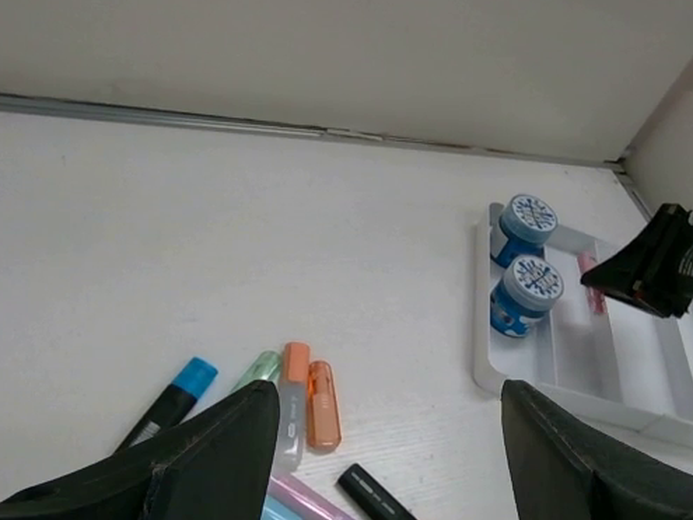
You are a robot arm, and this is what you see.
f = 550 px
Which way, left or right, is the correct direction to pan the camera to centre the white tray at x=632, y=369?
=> right
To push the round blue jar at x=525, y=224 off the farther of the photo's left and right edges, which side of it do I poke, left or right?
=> right
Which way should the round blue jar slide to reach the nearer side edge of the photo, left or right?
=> right
